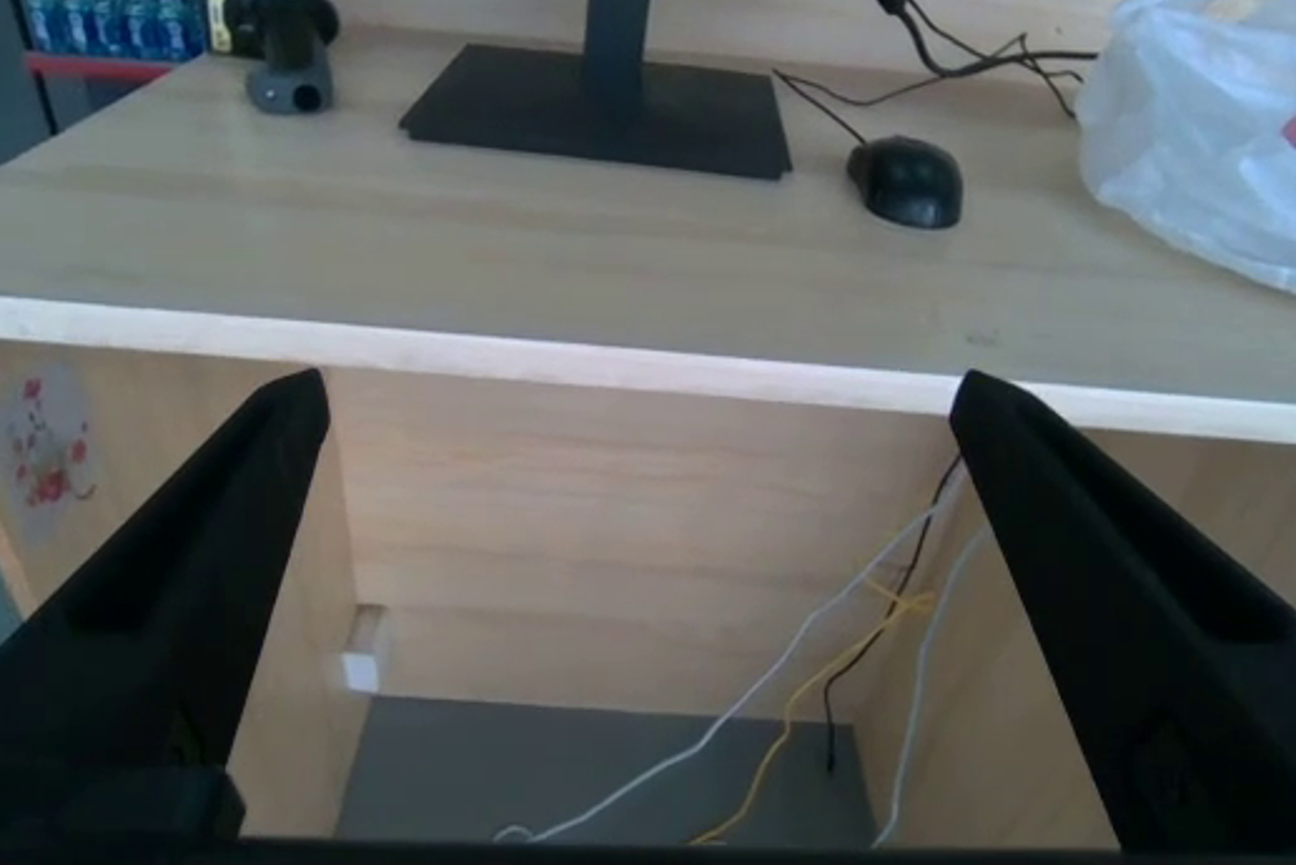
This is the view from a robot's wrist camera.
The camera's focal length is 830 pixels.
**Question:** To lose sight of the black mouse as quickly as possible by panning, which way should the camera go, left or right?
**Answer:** left

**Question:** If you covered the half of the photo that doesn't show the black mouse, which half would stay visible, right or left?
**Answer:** right

